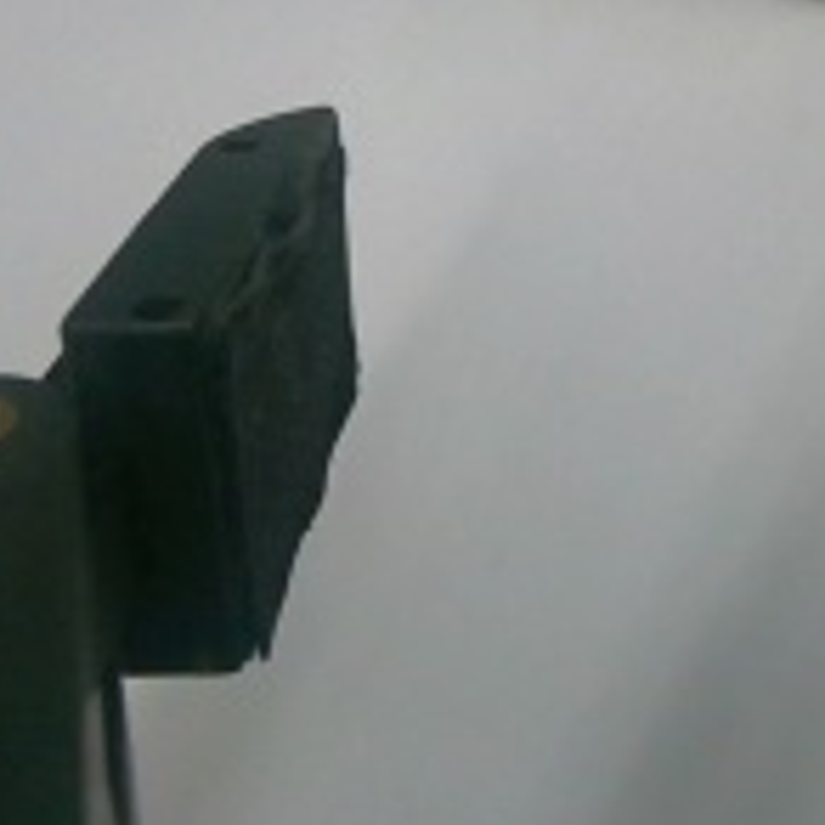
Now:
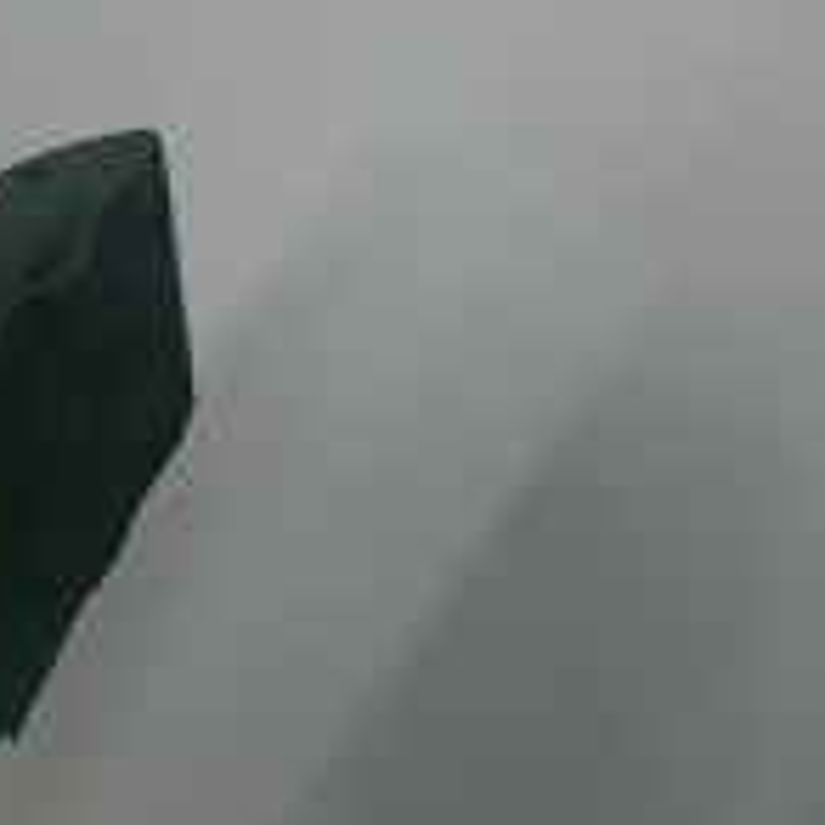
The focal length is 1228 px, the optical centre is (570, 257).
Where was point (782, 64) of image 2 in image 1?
[739, 393]
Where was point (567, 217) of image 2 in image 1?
[544, 552]
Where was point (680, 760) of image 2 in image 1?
out of view
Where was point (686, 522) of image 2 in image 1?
out of view
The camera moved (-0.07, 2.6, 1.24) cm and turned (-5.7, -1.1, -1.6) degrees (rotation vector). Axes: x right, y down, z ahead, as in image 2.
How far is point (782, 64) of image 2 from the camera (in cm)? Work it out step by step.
Same point in image 1: (739, 393)
Lens distortion: small
Corrected for the turn = (739, 393) rotated by (5.7, 1.1, 1.6) degrees = (760, 275)
Shift in y = 275 − 64 = 211 px
Pixels from centre = 275 − 257 = 18 px
Depth = (focal length × move down − pixels from centre × move ahead) / shift = (1228 × 2.6 − 18 × 1.24) / 211 = (3192.8 − 22.32) / 211 = 3170.48 / 211 = 15.0 cm
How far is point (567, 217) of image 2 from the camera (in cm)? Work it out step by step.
Same point in image 1: (544, 552)
Lens distortion: small
Corrected for the turn = (544, 552) rotated by (5.7, 1.1, 1.6) degrees = (561, 425)
Shift in y = 425 − 217 = 208 px
Pixels from centre = 425 − 257 = 168 px
Depth = (focal length × move down − pixels from centre × move ahead) / shift = (1228 × 2.6 − 168 × 1.24) / 208 = (3192.8 − 208.32) / 208 = 2984.48 / 208 = 14.3 cm
